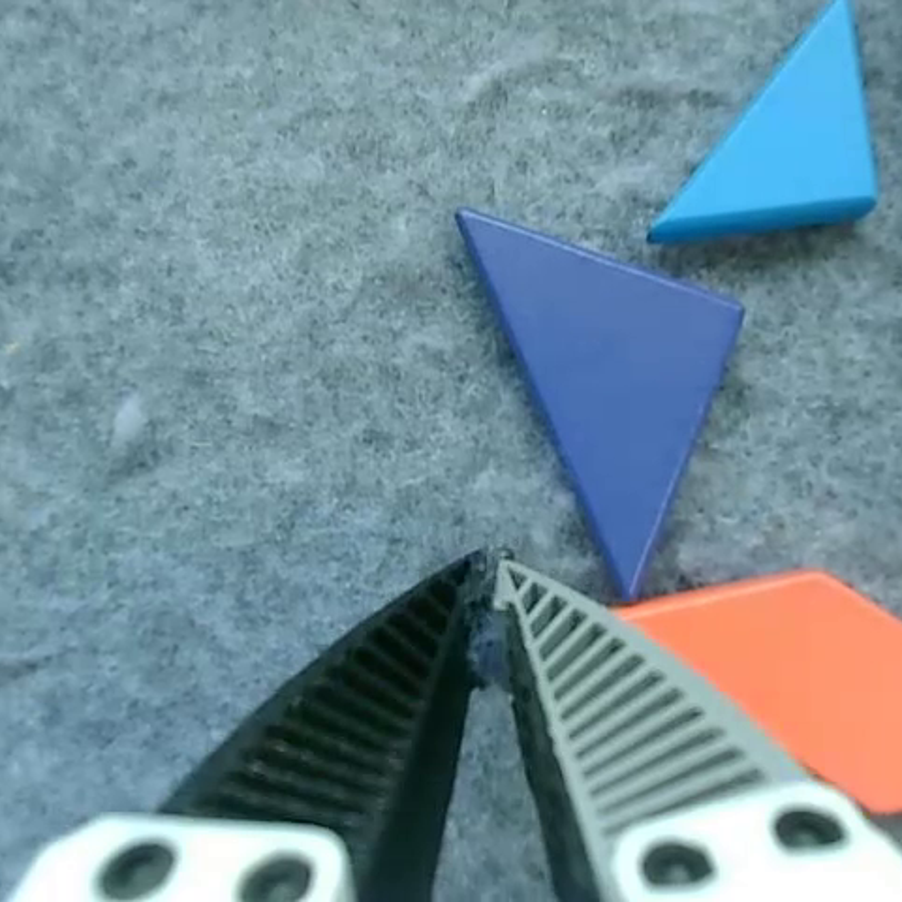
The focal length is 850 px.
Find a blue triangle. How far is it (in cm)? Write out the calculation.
Position in the image: (784, 153)
Edges: (743, 115), (865, 212)
Span in the image = sqrt((865 - 743)^2 + (212 - 115)^2) = 156 px
True span: about 2.3 cm
Depth = focal length * true span / span in the image = 850 * 2.3 / 156 = 12.5 cm
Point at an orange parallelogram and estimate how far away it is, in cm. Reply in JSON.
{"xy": [859, 686], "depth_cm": 11.9}
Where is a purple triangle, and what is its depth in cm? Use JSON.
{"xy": [606, 367], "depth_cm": 12.6}
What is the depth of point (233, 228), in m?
0.143
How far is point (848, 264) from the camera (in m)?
0.134
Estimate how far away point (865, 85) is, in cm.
13.6
